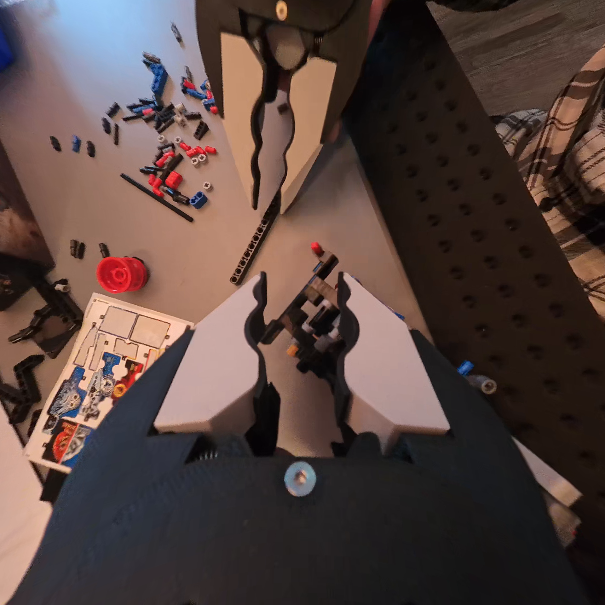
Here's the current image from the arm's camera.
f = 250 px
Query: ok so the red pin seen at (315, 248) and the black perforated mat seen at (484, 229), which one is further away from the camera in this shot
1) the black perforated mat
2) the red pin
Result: 1
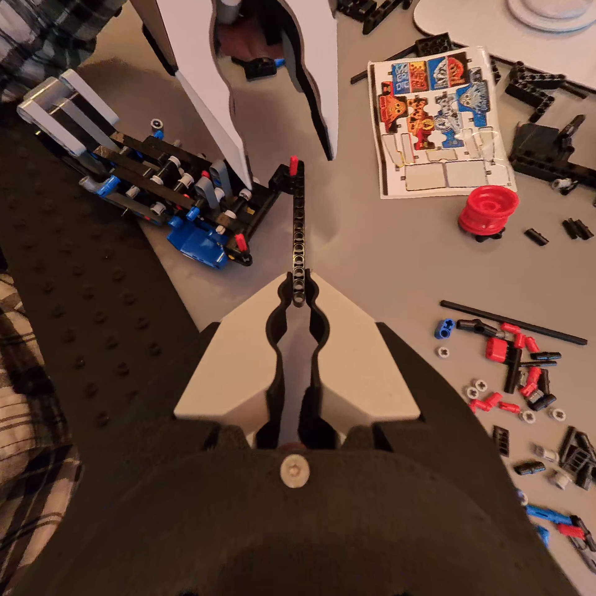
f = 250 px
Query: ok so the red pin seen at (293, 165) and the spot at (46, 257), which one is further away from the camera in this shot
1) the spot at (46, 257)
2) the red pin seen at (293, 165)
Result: 1
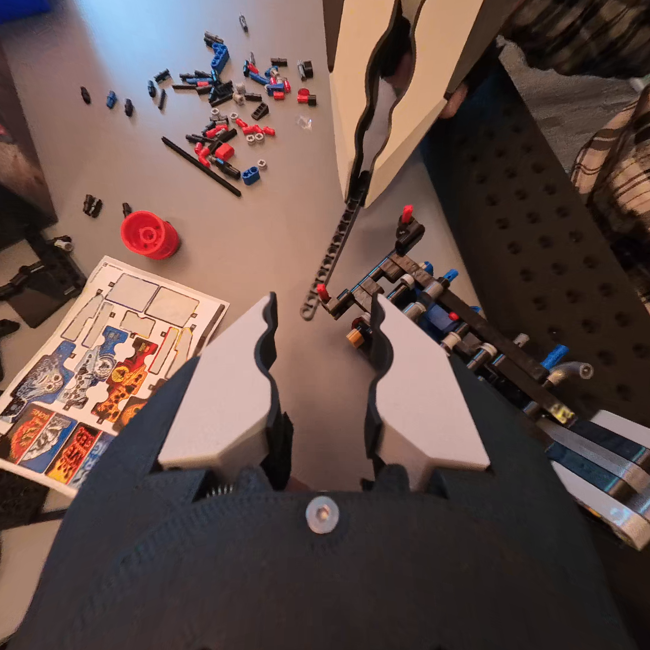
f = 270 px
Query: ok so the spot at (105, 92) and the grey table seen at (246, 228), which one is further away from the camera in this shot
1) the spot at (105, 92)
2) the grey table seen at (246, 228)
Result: 1
